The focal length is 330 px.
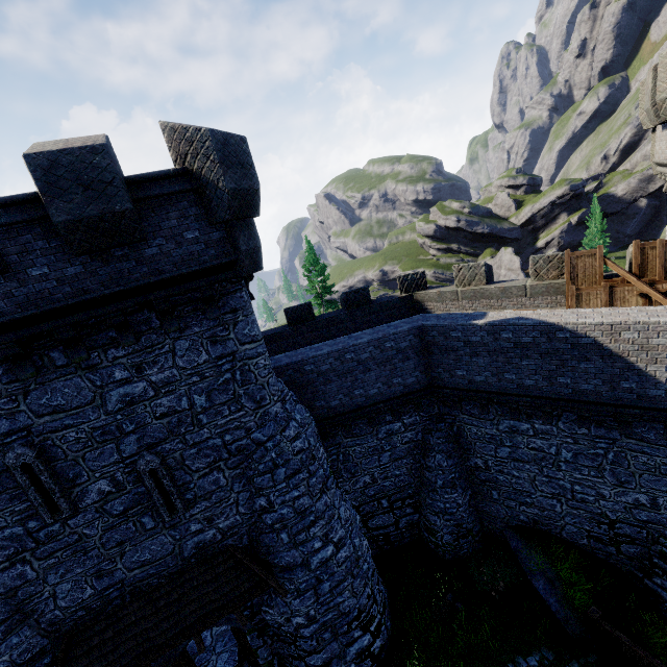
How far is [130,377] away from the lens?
319 inches

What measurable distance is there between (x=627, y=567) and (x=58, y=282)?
19.3 m

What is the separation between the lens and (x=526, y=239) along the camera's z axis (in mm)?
62938

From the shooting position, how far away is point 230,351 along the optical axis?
29.4 feet

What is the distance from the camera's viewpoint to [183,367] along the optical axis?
28.1 ft

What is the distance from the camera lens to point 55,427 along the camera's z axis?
7.69 metres

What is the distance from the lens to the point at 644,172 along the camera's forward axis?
55438 mm

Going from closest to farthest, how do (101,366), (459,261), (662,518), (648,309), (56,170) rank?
(56,170), (101,366), (648,309), (662,518), (459,261)

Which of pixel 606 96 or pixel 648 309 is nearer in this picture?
pixel 648 309

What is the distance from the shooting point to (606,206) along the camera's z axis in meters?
59.1

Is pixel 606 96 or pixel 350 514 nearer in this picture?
pixel 350 514

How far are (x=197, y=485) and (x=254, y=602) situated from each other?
4977 mm

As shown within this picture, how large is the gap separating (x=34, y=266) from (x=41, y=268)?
102mm

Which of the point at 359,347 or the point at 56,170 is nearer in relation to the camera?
the point at 56,170

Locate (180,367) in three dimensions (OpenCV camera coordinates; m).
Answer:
(-3.91, 0.87, 8.53)

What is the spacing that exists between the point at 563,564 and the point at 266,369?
1308 centimetres

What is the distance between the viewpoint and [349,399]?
12.6 meters

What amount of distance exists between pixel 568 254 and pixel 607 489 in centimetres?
818

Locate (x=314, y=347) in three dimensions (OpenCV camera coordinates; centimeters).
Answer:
(-72, 52, 1244)

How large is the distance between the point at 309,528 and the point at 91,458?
639cm

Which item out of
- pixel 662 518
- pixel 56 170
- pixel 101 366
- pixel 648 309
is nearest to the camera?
pixel 56 170

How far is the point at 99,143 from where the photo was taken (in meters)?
6.24

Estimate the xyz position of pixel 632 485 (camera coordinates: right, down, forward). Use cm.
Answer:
(961, 488, 1073)
